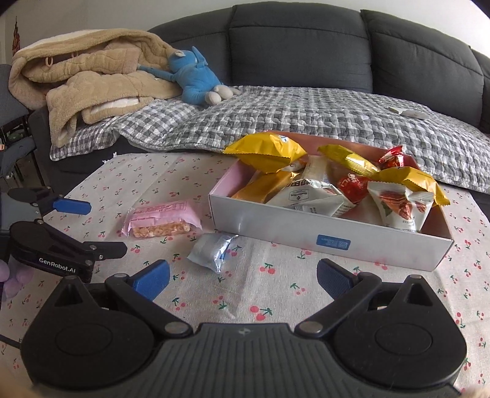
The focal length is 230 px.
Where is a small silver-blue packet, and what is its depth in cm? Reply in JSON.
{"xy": [211, 248], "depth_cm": 21.2}
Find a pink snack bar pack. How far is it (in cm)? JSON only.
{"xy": [162, 219], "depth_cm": 24.1}
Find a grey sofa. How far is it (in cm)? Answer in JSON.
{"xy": [294, 46], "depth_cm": 68.3}
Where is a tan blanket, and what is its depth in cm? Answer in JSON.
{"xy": [86, 76], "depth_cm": 55.3}
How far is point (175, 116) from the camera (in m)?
0.555
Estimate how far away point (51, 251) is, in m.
0.133
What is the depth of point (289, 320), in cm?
15.8
